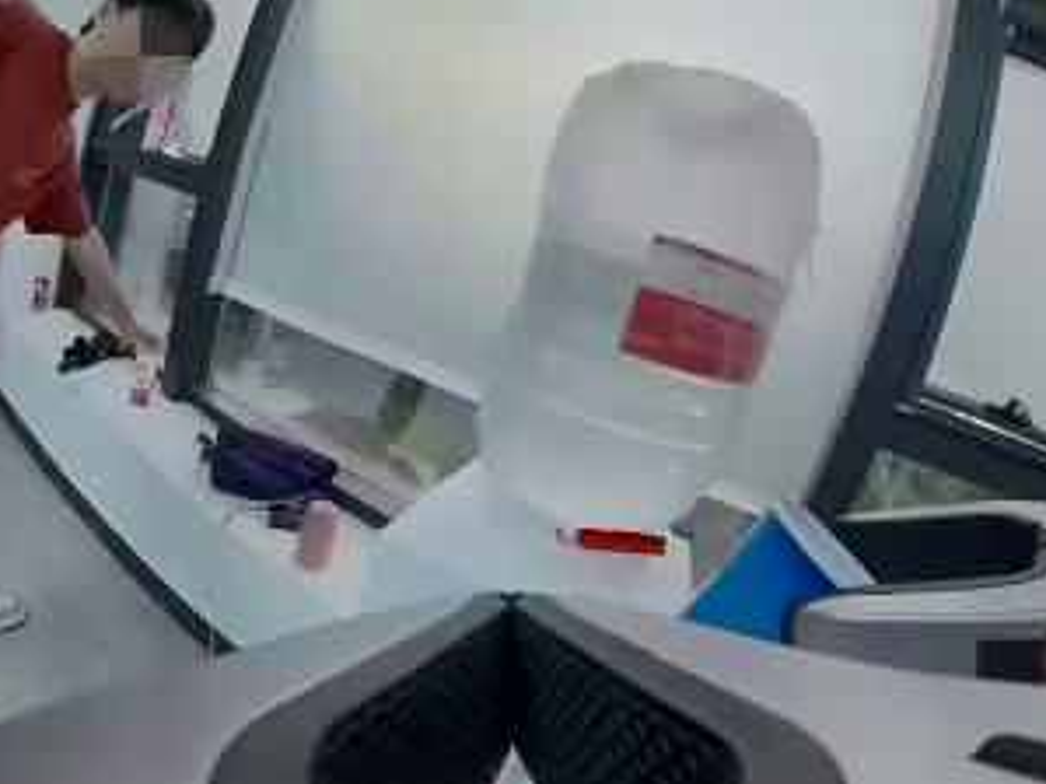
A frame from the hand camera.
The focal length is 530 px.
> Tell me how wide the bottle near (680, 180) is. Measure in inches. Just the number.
8.8
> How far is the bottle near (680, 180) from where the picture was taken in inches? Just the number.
15.9
